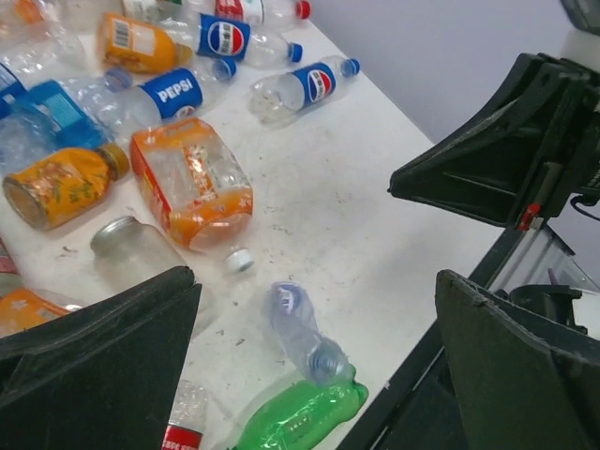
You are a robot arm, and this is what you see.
Question: Sweeping right in the camera image, does the gripper travel toward or away from the crushed orange-labelled bottle near 55,189? Answer in JSON.
Answer: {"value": "away from"}

Question: If the orange bottle near 196,189 tows the crushed orange-labelled bottle near 55,189 behind it, which way is the pair heading in the image, right or left? Answer in JSON.
Answer: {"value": "right"}

Question: From the camera's viewpoint, on which side of the green bottle near 298,417 is the orange bottle near 196,189 not located: left or right? Answer in JSON.
Answer: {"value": "right"}

Question: Trimming the picture strip by strip from its bottom, does the orange bottle near 196,189 survive longer than the green bottle near 298,417? Answer in JSON.
Answer: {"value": "yes"}

Question: Trimming the image upward from its lower edge, which of the orange bottle near 196,189 or the green bottle near 298,417 is the first to be trimmed off? Answer in JSON.
Answer: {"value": "the green bottle"}

